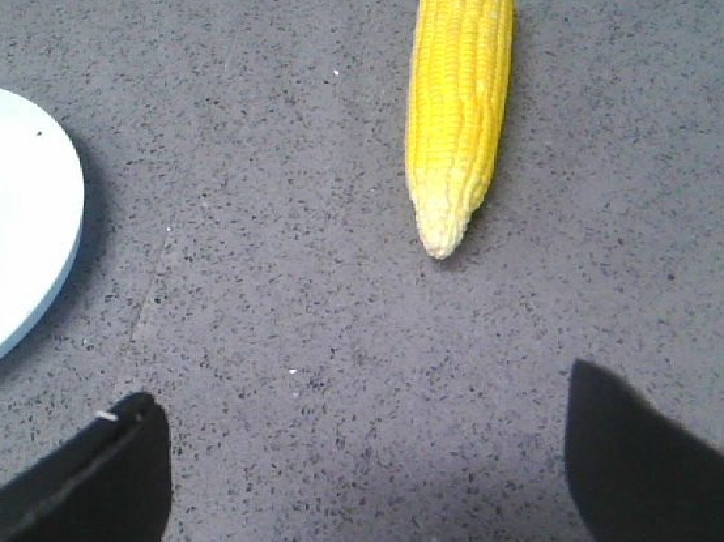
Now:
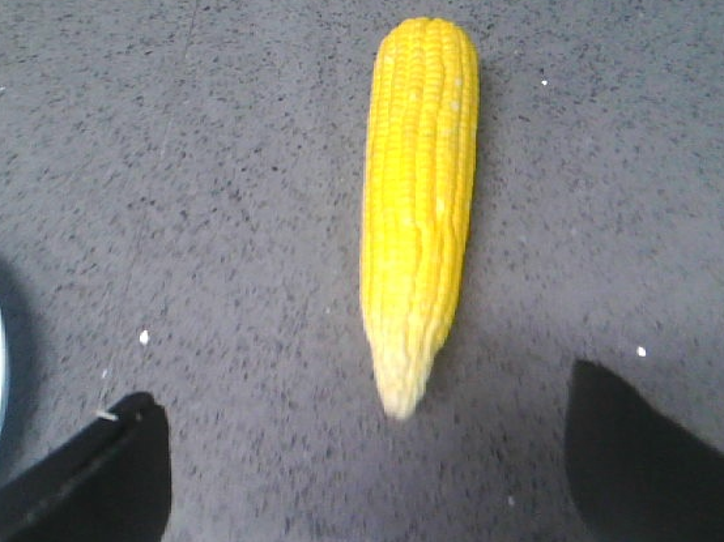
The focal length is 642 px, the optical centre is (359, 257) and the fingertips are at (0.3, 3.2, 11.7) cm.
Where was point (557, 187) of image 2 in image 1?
[580, 106]
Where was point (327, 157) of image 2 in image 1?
[373, 75]
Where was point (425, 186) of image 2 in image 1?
[467, 69]
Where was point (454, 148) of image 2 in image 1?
[493, 45]
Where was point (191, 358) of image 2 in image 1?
[247, 221]
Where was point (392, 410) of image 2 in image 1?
[434, 247]
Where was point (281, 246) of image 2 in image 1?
[331, 140]
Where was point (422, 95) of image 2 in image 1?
[465, 5]
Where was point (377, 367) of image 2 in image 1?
[419, 216]
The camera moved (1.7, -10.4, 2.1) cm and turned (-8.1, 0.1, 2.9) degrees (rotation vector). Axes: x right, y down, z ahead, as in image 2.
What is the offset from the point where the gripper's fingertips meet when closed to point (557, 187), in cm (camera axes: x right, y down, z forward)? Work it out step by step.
Match in image 1: (580, 106)
Lens distortion: small
Without the rotation = (580, 106) rotated by (8.1, -0.1, -2.9) degrees = (578, -5)
Parallax in y = -5 - 187 = -192 px
Pixels from centre = -5 - 257 = -262 px
Depth = (focal length · move down - pixels from centre · move ahead) / parallax = (642 · (-10.4) - (-262) · 2.1) / (-192) = (-6676.8 - (-550.2)) / (-192) = -6126.6 / (-192) = 31.9 cm
Right of the camera = (x - centre x) · depth / focal length = (557 - 359) · 31.9 / 642 = 9.8 cm
Down from the camera = (y - centre y) · depth / focal length = (187 - 257) · 31.9 / 642 = -3.5 cm
Offset = (right, down, depth) - fingertips = (9.8, -3.5, 31.9) - (0.3, 3.2, 11.7) = (9.5, -6.7, 20.2) cm
Would closing now pinch that exact spot? no
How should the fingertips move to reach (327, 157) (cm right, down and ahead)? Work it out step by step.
Match in image 1: (373, 75)
Lens distortion: small
Without the rotation = (373, 75) rotated by (8.1, -0.1, -2.9) degrees = (360, -28)
Parallax in y = -28 - 157 = -185 px
Pixels from centre = -28 - 257 = -285 px
Depth = (focal length · move down - pixels from centre · move ahead) / parallax = (642 · (-10.4) - (-285) · 2.1) / (-185) = (-6676.8 - (-598.5)) / (-185) = -6078.3 / (-185) = 32.9 cm
Right of the camera = (x - centre x) · depth / focal length = (327 - 359) · 32.9 / 642 = -1.6 cm
Down from the camera = (y - centre y) · depth / focal length = (157 - 257) · 32.9 / 642 = -5.1 cm
Offset = (right, down, depth) - fingertips = (-1.6, -5.1, 32.9) - (0.3, 3.2, 11.7) = (-1.9, -8.3, 21.2) cm
Would closing now pinch that exact spot? no
